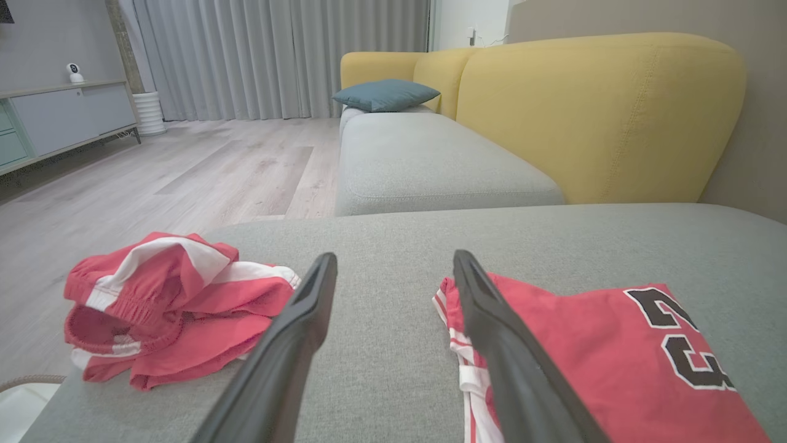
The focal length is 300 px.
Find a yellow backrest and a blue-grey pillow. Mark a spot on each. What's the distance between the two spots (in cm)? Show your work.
Yellow backrest: at (610, 106), depth ≈ 64.0 cm
Blue-grey pillow: at (386, 96), depth ≈ 164.0 cm
Gap in the image plane ≈ 70.3 cm
Depth gap = 164.0 − 64.0 = 100.0 cm
Distance = √(gap in the image plane² + depth gap²) = √(70.3² + 100.0²) = 122.2 cm
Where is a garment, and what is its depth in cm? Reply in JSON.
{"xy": [173, 311], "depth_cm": 25.5}
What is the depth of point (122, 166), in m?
1.919
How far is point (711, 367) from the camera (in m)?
0.213
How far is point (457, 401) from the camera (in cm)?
22.6
